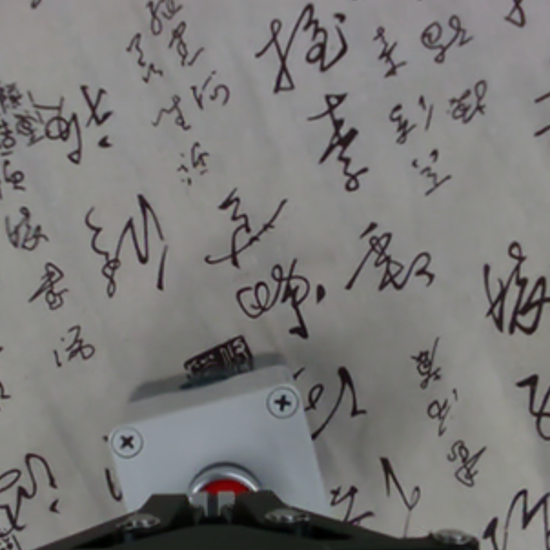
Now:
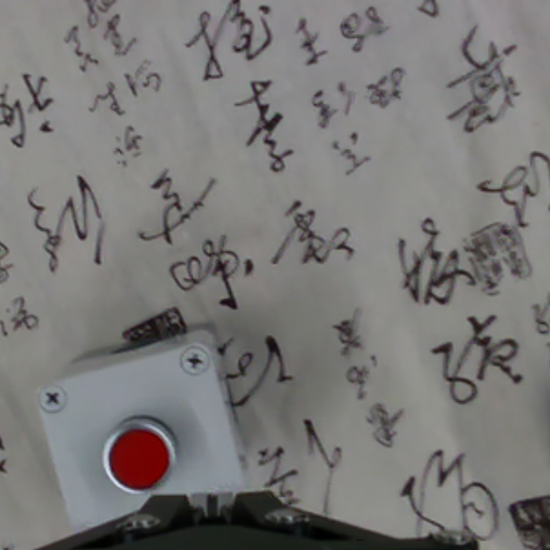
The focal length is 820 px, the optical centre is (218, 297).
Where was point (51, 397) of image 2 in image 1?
[126, 441]
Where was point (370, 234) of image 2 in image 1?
[452, 258]
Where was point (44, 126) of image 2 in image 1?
[103, 141]
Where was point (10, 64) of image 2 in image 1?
[66, 74]
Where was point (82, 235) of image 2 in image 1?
[143, 259]
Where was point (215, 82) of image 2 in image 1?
[286, 95]
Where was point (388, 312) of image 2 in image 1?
[471, 342]
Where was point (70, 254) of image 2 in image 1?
[129, 278]
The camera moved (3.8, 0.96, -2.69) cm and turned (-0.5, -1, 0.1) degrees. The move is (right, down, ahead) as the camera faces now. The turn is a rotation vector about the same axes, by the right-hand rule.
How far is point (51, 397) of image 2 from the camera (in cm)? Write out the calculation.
In image 1: (126, 441)
Lens distortion: small
With the camera's turn undone = (126, 441) rotated by (0.5, 1, -0.1) degrees = (141, 434)
Parallax in x = 141 - 51 = 90 px
Pixels from centre = 141 - 218 = -77 px
Depth = (focal length * move right - pixels from centre * move ahead) / parallax = (820 * 3.8 - (-77) * (-2.69)) / 90 = (3116 - 207.13) / 90 = 2908.87 / 90 = 32.3 cm
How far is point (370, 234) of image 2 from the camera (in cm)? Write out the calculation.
In image 1: (452, 258)
Lens distortion: small
With the camera's turn undone = (452, 258) rotated by (0.5, 1, -0.1) degrees = (468, 250)
Parallax in x = 468 - 370 = 98 px
Pixels from centre = 468 - 218 = 250 px
Depth = (focal length * move right - pixels from centre * move ahead) / parallax = (820 * 3.8 - 250 * (-2.69)) / 98 = (3116 - (-672.5)) / 98 = 3788.5 / 98 = 38.7 cm
